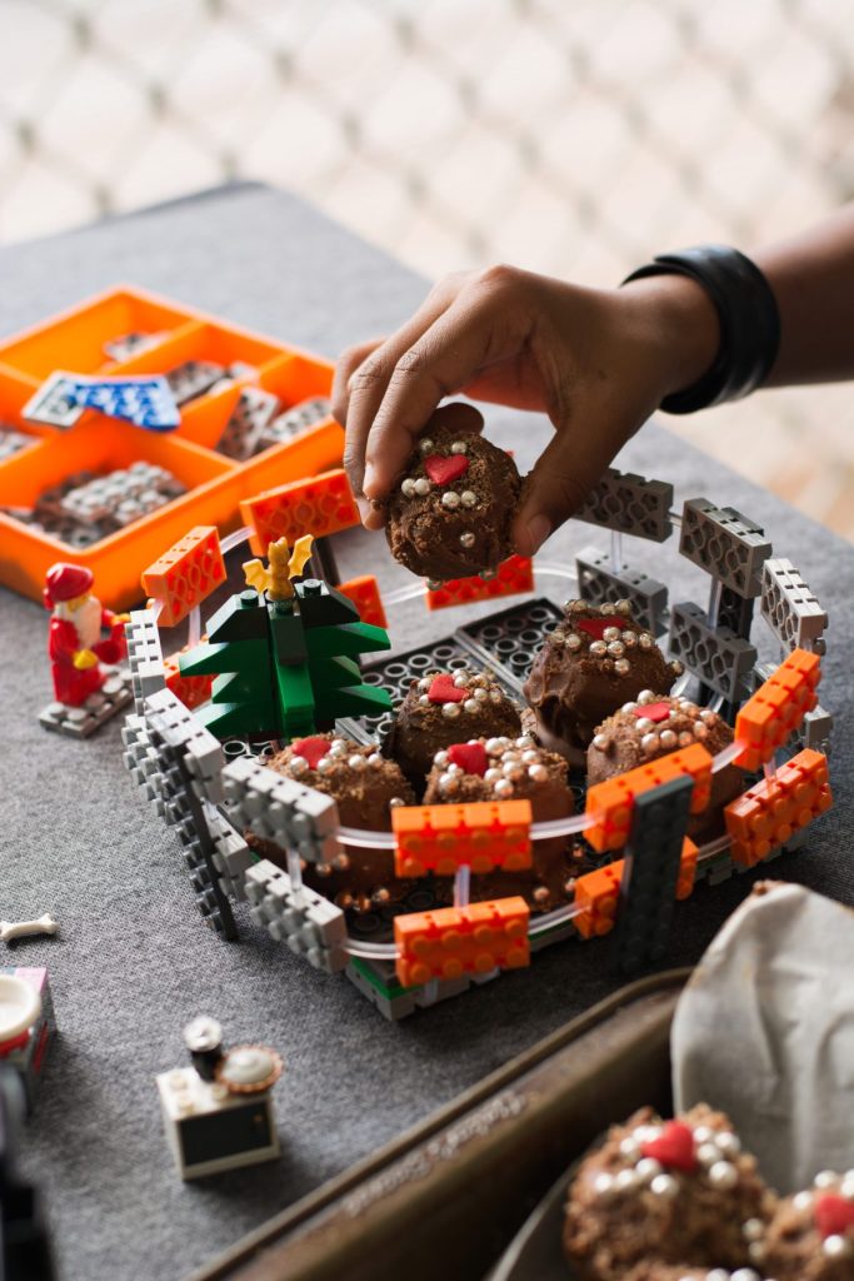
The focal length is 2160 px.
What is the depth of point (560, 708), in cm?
54.5
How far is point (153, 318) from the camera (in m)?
0.80
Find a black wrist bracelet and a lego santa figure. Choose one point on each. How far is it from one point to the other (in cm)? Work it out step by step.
Black wrist bracelet: at (735, 319), depth ≈ 60.9 cm
Lego santa figure: at (79, 634), depth ≈ 60.9 cm
Difference in the image plane ≈ 20.5 cm
Depth difference = 60.9 - 60.9 = 0.0 cm
Straight-line distance = √(difference in the image plane² + depth difference²) = √(20.5² + 0.0²) = 20.5 cm
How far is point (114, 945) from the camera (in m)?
0.53
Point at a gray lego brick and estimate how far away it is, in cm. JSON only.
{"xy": [280, 810], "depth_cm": 47.8}
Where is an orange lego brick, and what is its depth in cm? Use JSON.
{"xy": [642, 781], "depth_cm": 48.3}
